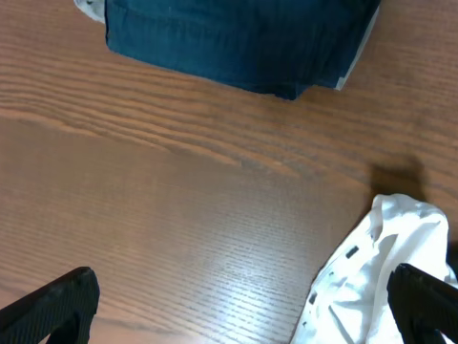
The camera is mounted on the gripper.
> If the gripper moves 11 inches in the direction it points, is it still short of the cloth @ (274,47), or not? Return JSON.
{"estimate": false}
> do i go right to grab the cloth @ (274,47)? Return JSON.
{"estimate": true}
